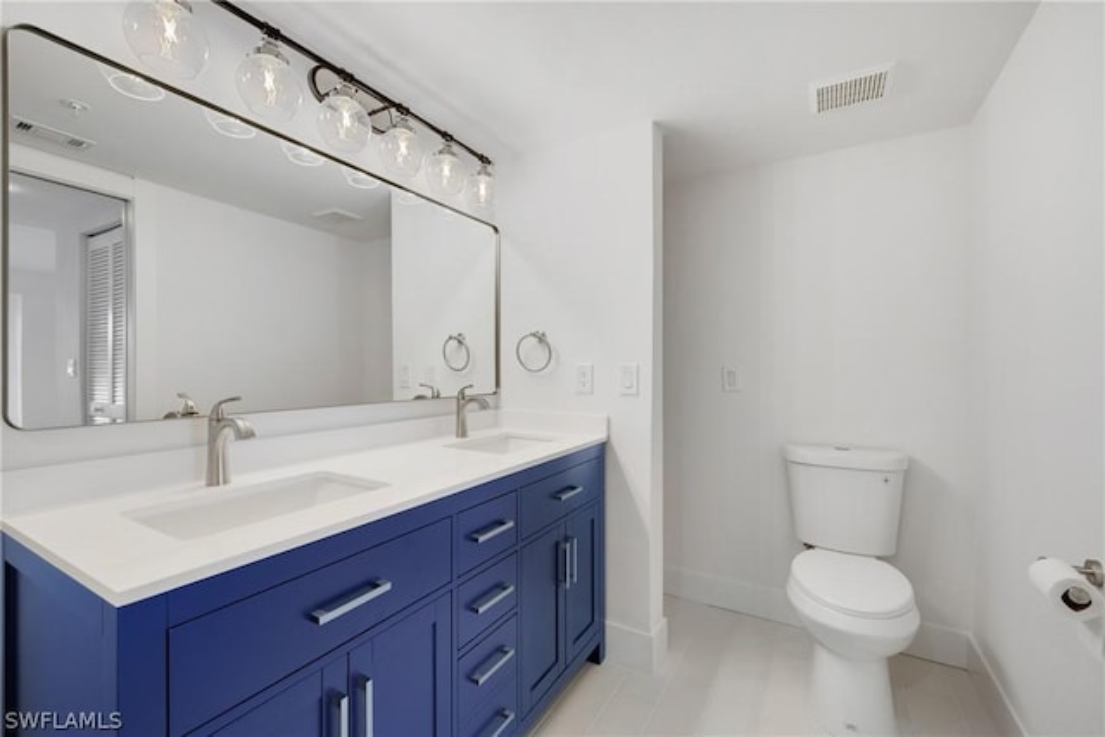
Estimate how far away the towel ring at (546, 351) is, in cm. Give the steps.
Opposite edges: (534, 330), (534, 373)
True size: about 18.6 cm
Size in pixels = 373 - 330 = 43 px
Focal length: about 490 px
Depth = focal length * true size / size in pixels = 490 * 18.6 / 43 = 212.0 cm
